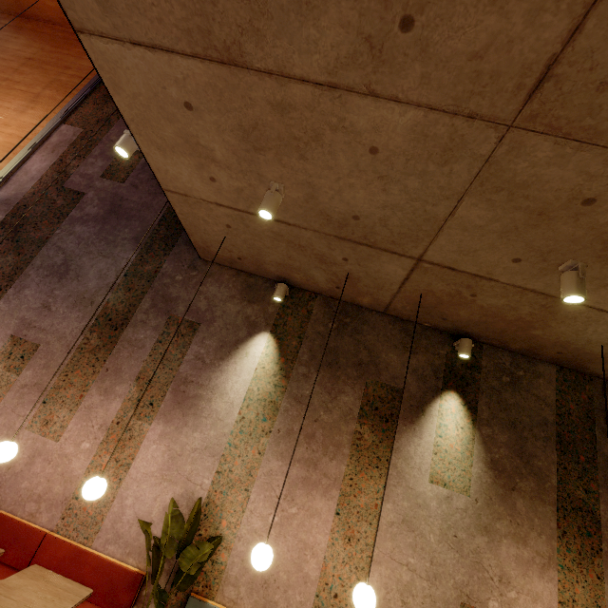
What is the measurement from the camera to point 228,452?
12.5 feet

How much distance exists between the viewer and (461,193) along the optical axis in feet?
7.63

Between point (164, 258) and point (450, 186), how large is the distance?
4.24 metres

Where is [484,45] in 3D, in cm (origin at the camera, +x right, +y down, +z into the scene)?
(91, -130, 153)

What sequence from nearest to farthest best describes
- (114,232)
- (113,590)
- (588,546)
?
(113,590), (588,546), (114,232)

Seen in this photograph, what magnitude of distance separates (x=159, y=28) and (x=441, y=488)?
16.6ft

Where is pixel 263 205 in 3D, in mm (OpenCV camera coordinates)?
(-361, -880, 2721)

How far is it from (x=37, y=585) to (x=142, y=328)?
9.03 ft

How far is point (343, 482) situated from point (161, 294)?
365cm

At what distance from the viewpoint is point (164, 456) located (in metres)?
3.77

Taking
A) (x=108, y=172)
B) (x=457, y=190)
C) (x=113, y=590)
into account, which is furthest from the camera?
(x=108, y=172)

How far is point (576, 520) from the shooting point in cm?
357

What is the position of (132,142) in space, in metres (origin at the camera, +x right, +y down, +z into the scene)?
(-1.75, -1.65, 3.09)

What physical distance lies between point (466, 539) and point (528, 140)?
4064 mm

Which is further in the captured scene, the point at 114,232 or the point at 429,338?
the point at 114,232

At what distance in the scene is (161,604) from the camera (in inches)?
111

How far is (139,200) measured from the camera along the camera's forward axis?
536cm

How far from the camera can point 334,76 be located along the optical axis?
188cm

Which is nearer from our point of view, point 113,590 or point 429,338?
point 113,590

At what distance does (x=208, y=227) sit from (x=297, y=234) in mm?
1286

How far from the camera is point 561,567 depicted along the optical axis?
3.39 meters

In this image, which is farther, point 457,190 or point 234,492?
point 234,492

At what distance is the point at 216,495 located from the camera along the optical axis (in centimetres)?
361
